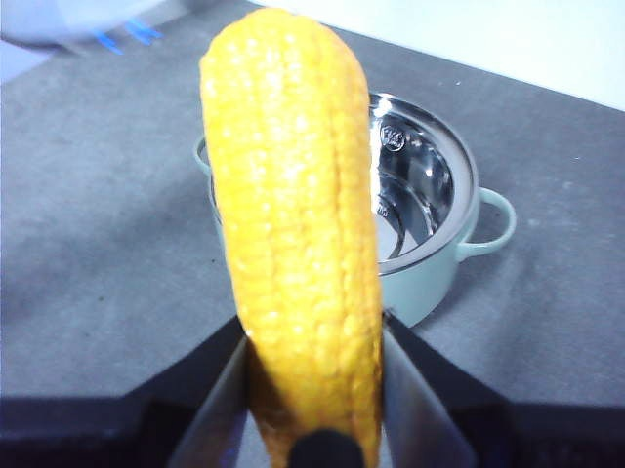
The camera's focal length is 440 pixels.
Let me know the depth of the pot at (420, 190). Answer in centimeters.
Somewhere near 44.3 cm.
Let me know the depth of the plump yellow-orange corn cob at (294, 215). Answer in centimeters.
Somewhere near 9.6 cm.
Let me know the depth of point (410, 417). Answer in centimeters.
Somewhere near 9.4 cm.
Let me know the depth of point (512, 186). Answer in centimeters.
Somewhere near 55.2 cm.
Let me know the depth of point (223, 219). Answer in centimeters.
Somewhere near 10.4 cm.
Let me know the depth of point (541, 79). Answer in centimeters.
Somewhere near 67.2 cm.
